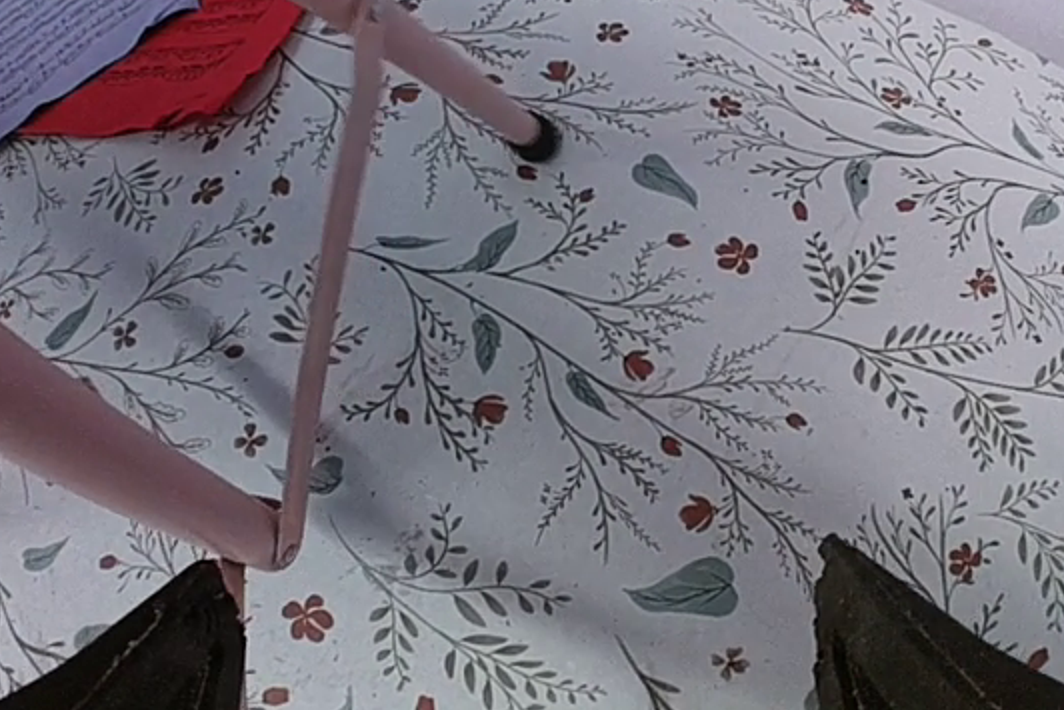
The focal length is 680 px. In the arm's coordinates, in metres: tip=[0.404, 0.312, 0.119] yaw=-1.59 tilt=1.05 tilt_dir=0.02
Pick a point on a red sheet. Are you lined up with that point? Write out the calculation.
Red sheet: pixel (187, 69)
Spot straight below the gripper: (556, 636)
Offset right in the picture ~ -0.194 m
Offset up in the picture ~ 0.280 m
Picture right, in the arm's axes = (cos(yaw), sin(yaw)) = (cos(-1.59), sin(-1.59)) = (-0.019, -1.000)
Picture up, in the arm's axes = (-sin(yaw), cos(yaw)) = (1.000, -0.019)
Move = offset right * picture right + offset up * picture up = -0.194 * (-0.019, -1.000) + 0.280 * (1.000, -0.019) = (0.284, 0.189) m
Target = tip + move = (0.404, 0.312) + (0.284, 0.189) = (0.688, 0.501) m
Length of the move = sqrt(0.284**2 + 0.189**2) = 0.341 m
Lined up (within 0.02 m)? 0.341 >= 0.02, so no
